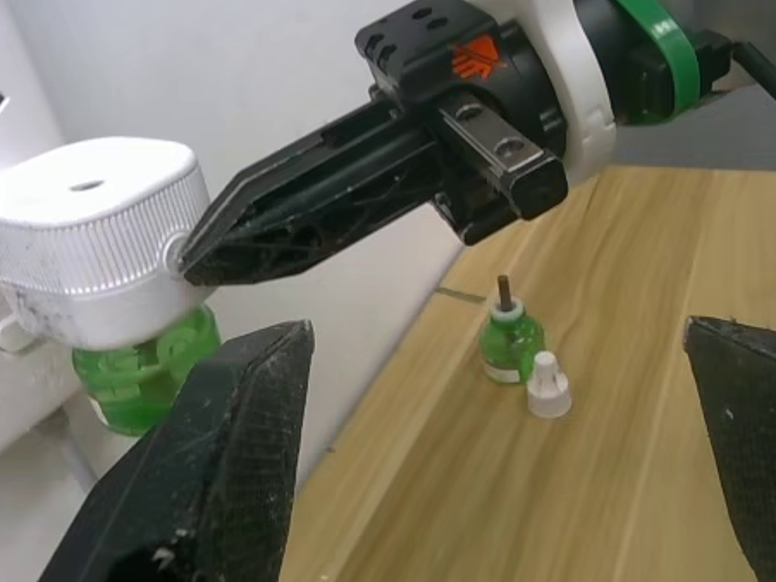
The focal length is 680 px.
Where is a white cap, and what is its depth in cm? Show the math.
Position in the image: (548, 384)
Edges: (548, 352), (548, 417)
Span in pixels = 417 - 352 = 65 px
Physical span: about 4.2 cm
Depth = focal length * physical span / span in pixels = 680 * 4.2 / 65 = 43.9 cm
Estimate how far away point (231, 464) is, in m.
0.067
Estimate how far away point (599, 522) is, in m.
0.373
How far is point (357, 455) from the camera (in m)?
0.444
